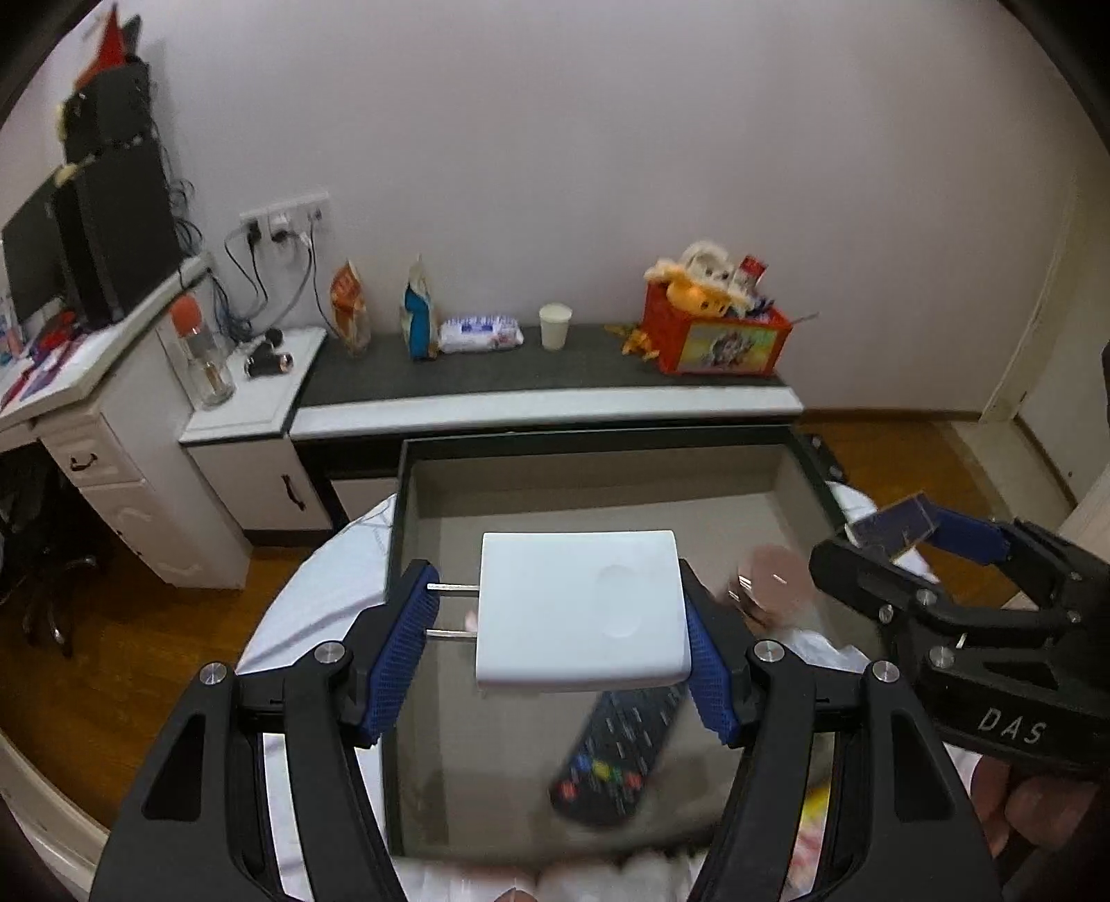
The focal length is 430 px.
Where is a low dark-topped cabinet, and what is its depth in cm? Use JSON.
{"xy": [542, 375], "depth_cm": 93.0}
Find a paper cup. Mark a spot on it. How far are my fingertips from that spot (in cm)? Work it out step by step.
Where the fingertips would meet: at (544, 568), depth ≈ 13.1 cm
Paper cup: at (556, 327), depth ≈ 95.8 cm
Forward = object depth - fingertip depth = 95.8 - 13.1 = 82.7 cm
Right of the fingertips ≈ 2.6 cm
Down from the fingertips ≈ -33.5 cm
Straight-line distance = sqrt(forward^2 + right^2 + down^2) = sqrt(82.7^2 + 2.6^2 + (-33.5)^2) = 89.3 cm
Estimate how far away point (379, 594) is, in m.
0.24
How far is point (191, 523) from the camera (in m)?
0.74
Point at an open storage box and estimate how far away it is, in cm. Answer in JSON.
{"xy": [410, 486], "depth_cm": 25.5}
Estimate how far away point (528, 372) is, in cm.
93.6
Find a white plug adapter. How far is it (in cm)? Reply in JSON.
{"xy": [580, 611], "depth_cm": 9.5}
